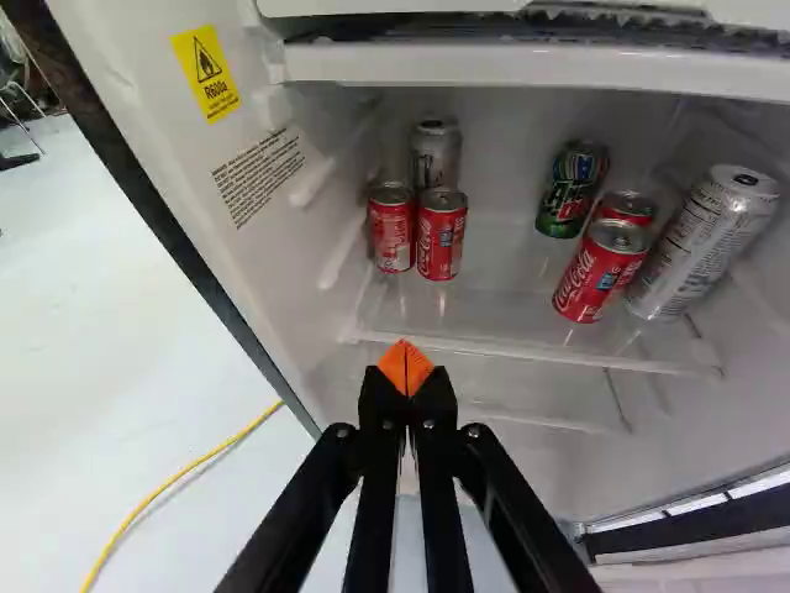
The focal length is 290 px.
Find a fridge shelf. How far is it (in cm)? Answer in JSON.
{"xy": [517, 325], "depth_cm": 53.0}
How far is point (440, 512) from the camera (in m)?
0.095
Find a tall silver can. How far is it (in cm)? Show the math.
Position in the image: (704, 241)
Edges: (671, 220), (729, 267)
Apparent size = √((729 − 671)² + (267 − 220)²) = 75 px
True size ≈ 6.7 cm
Distance = focal length × true size ÷ apparent size = 290 × 6.7 ÷ 75 = 25.9 cm
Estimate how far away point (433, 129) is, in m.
0.331
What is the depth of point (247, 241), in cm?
17.0
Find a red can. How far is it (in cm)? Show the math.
Position in the image: (599, 269)
Edges: (575, 320), (626, 223)
Apparent size = √((626 − 575)² + (320 − 223)²) = 110 px
True size ≈ 10.8 cm
Distance = focal length × true size ÷ apparent size = 290 × 10.8 ÷ 110 = 28.5 cm
